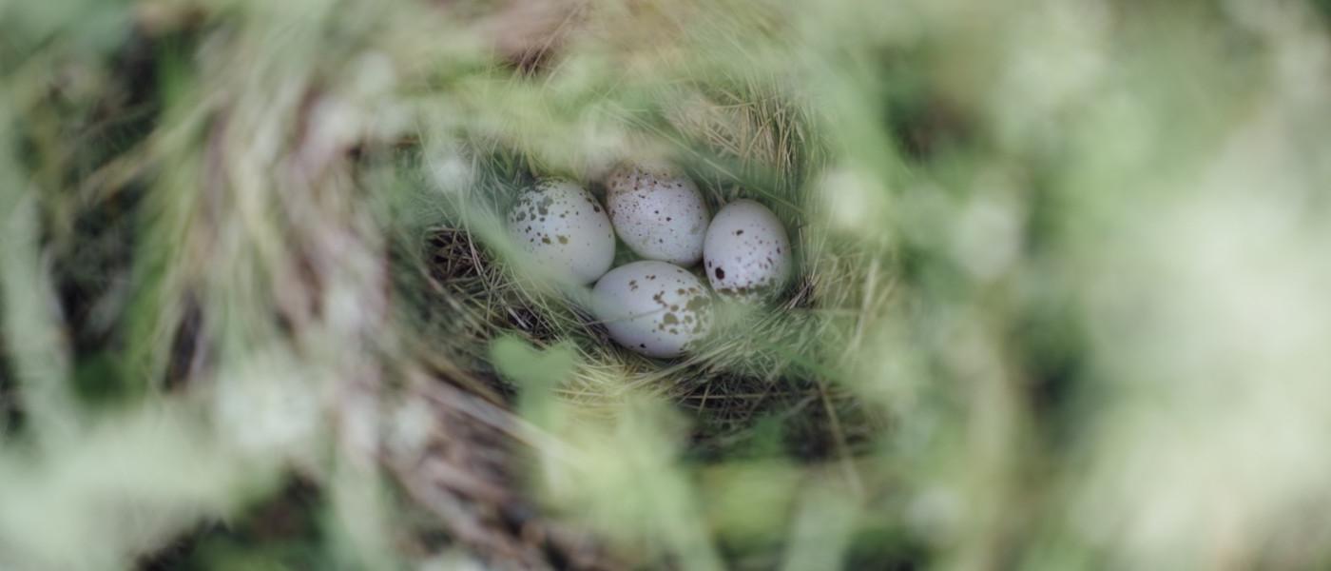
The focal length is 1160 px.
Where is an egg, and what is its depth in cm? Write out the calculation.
Location: (652, 307)
Opposite edges: (592, 293), (711, 323)
Apparent size = √((711 - 592)² + (323 - 293)²) = 123 px
Real size ≈ 1.9 cm
Depth = focal length × real size / apparent size = 1160 × 1.9 / 123 = 17.9 cm
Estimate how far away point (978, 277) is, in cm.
13.4
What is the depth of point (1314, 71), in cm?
13.3
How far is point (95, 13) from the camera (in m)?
0.15
